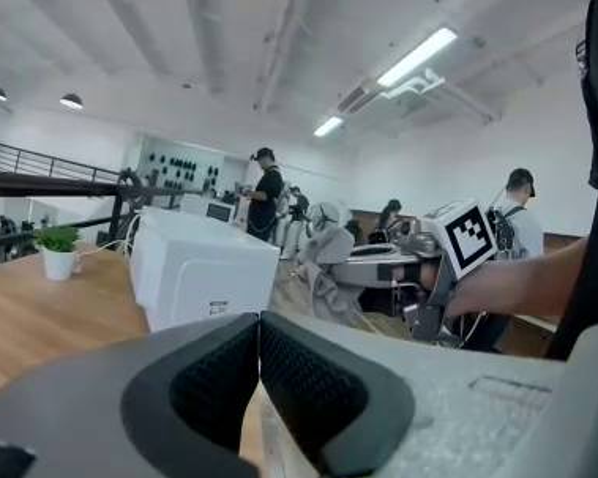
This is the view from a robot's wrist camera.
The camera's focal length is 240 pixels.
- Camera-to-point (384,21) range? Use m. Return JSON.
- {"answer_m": 2.10}
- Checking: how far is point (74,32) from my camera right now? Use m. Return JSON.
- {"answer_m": 2.20}
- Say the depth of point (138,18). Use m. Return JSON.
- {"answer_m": 2.38}
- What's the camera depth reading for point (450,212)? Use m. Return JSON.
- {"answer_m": 0.24}
